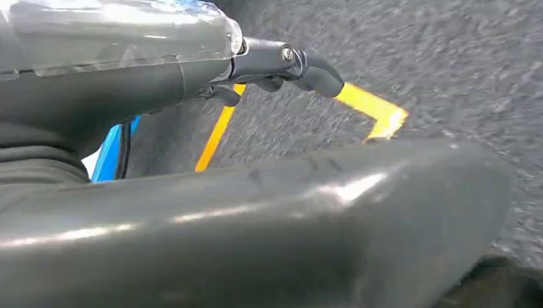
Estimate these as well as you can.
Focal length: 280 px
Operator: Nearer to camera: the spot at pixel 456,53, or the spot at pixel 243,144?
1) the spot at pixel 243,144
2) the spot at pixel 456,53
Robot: 2
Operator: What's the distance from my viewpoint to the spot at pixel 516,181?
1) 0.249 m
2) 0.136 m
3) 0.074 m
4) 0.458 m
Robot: 4
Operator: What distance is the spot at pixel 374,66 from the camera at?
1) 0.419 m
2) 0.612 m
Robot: 2
